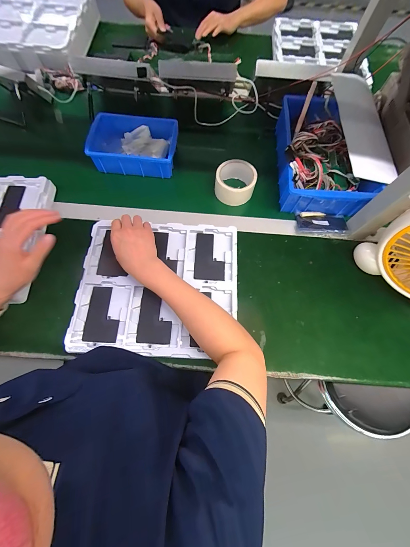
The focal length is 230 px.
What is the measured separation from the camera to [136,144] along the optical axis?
55.1cm

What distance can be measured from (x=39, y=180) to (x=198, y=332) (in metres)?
0.519

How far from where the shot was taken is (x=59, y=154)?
0.613 metres

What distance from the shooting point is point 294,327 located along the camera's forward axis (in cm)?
44.4

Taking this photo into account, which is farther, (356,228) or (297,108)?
(297,108)

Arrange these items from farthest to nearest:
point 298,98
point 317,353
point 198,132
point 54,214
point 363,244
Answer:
point 198,132 → point 298,98 → point 363,244 → point 317,353 → point 54,214

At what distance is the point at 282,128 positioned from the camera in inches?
21.99

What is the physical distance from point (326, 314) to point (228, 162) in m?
0.402

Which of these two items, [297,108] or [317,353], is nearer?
[317,353]

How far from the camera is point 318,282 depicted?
1.574ft

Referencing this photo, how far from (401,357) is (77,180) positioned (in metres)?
0.859

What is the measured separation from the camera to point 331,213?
0.531 m

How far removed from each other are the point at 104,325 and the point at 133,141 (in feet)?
1.439

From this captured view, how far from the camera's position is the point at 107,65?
0.558 meters

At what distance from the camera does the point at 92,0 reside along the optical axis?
806mm

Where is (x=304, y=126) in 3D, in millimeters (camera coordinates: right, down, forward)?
(230, -340, 521)

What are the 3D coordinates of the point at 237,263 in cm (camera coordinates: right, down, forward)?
(7.0, -2.1, 48.6)

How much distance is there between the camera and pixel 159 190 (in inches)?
24.29

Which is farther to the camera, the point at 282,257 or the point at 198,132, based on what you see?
the point at 198,132

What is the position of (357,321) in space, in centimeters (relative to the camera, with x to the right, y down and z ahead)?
(30.7, 9.7, 45.5)

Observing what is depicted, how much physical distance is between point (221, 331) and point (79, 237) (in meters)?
0.404

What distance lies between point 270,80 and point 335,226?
0.399m

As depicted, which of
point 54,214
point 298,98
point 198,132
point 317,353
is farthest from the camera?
point 198,132
